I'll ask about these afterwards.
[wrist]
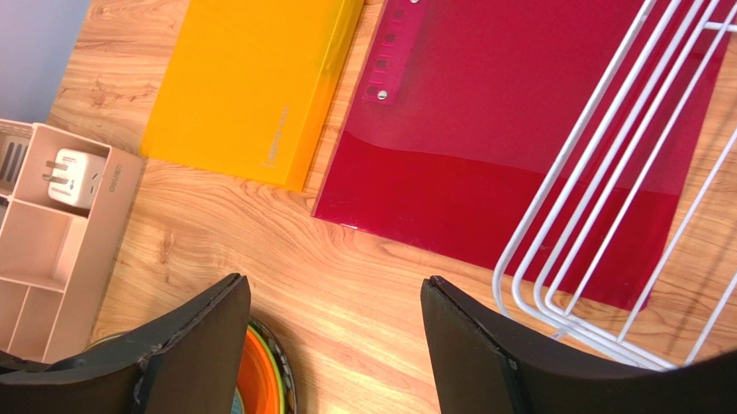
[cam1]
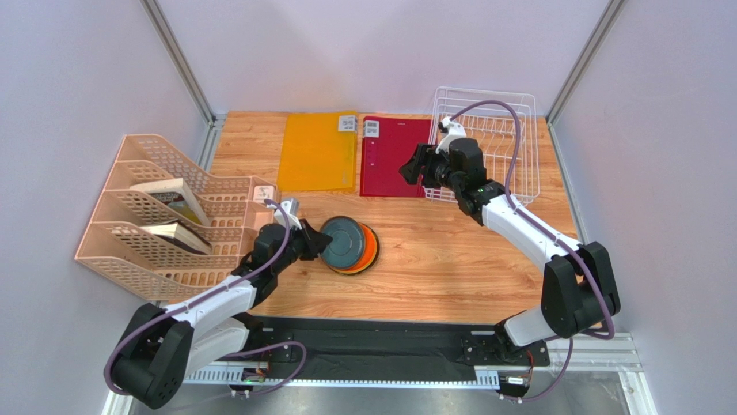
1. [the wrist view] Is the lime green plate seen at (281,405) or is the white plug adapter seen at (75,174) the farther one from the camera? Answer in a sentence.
The white plug adapter is more distant.
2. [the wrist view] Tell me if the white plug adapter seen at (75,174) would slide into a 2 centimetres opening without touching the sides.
no
